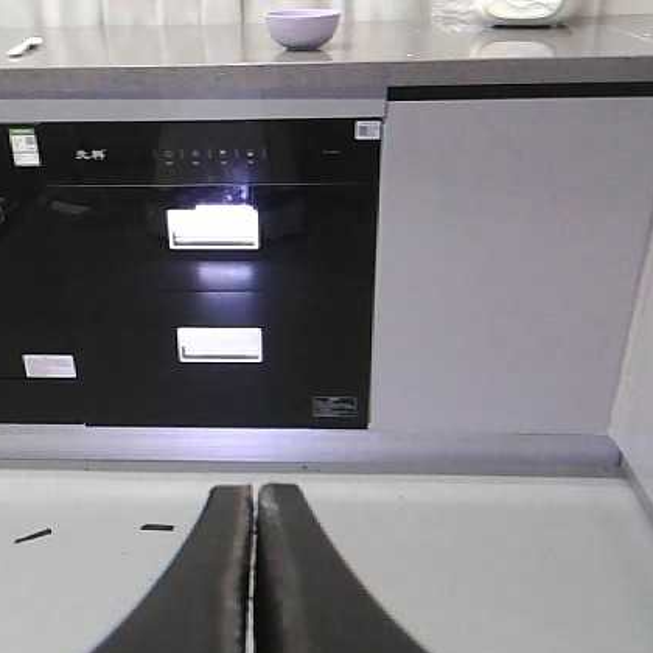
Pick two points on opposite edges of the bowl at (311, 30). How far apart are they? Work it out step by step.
Physical span ≈ 11.1 cm
Opposite edges: (269, 30), (335, 30)
Apparent span = 335 − 269 = 66 px
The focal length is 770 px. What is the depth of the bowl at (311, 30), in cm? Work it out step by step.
Distance from the camera = focal length × physical span ÷ apparent span = 770 × 11.1 ÷ 66 = 129.5 cm
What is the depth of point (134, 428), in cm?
161.8
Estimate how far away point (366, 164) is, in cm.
131.7
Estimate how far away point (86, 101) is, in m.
1.293
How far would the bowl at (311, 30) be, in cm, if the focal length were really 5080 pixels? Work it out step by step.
Distance from the camera = focal length × physical span ÷ apparent span = 5080 × 11.1 ÷ 66 = 854.4 cm
